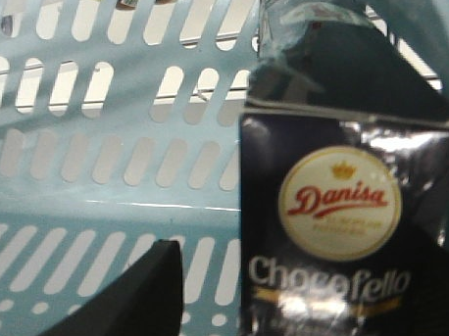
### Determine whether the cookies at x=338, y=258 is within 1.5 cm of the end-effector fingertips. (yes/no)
No.

